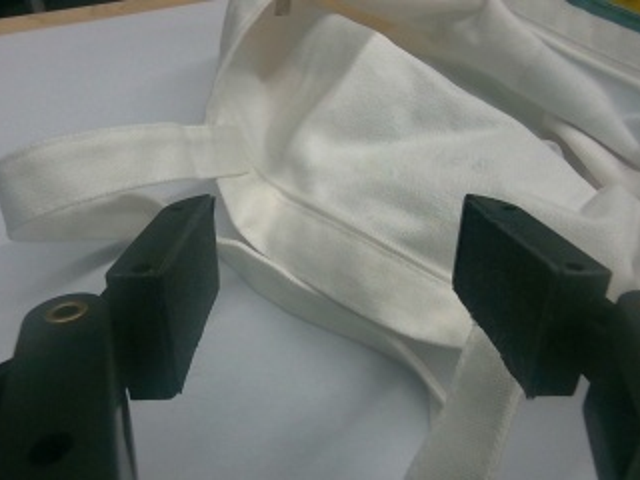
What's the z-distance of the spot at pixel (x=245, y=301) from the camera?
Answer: 207 millimeters.
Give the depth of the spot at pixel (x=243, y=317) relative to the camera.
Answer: 201 millimeters.
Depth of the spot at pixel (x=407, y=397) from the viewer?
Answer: 188 millimeters.
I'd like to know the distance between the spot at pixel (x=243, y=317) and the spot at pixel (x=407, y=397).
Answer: 81 millimeters.
